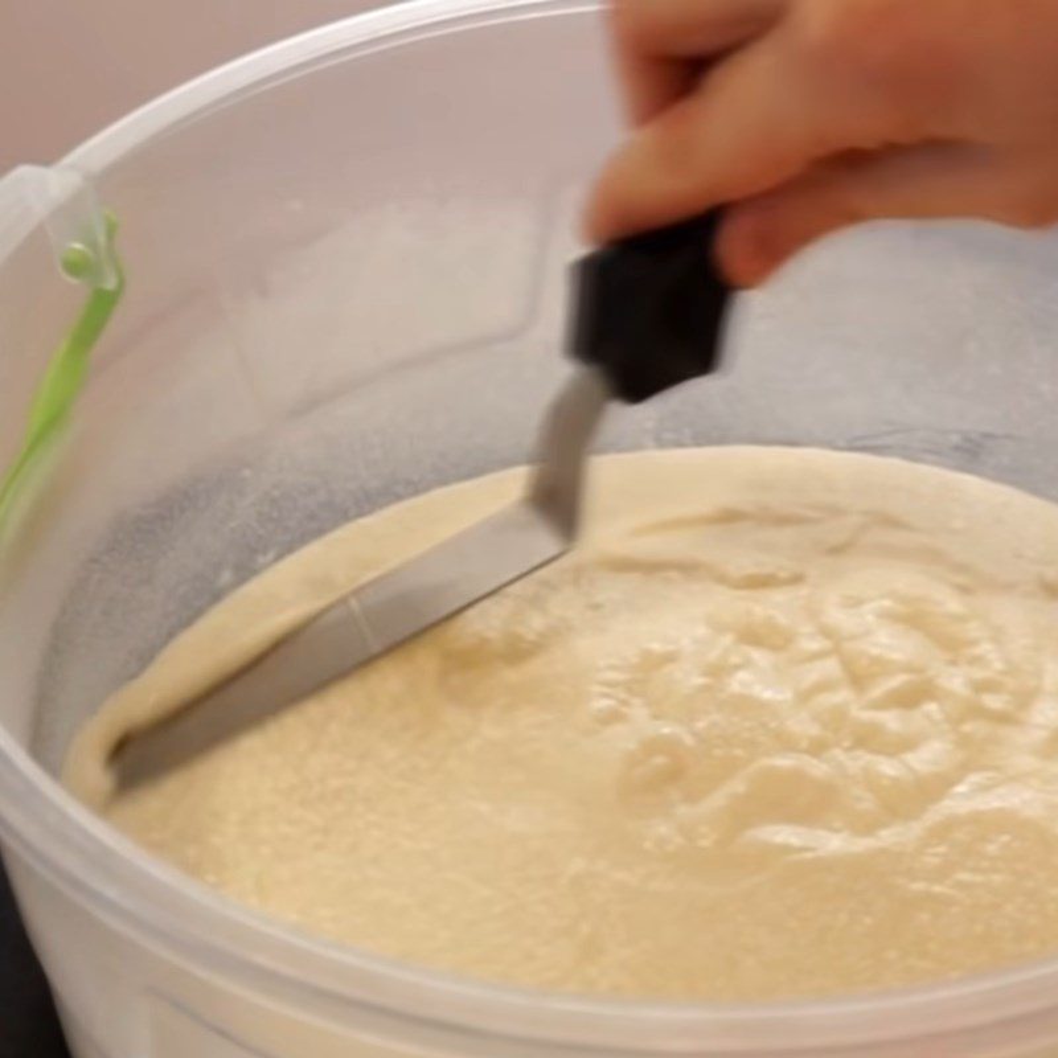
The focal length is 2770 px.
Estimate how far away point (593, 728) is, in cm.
72.8
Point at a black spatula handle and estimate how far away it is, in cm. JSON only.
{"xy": [651, 308], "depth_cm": 63.2}
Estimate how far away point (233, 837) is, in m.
0.701
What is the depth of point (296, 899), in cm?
67.8
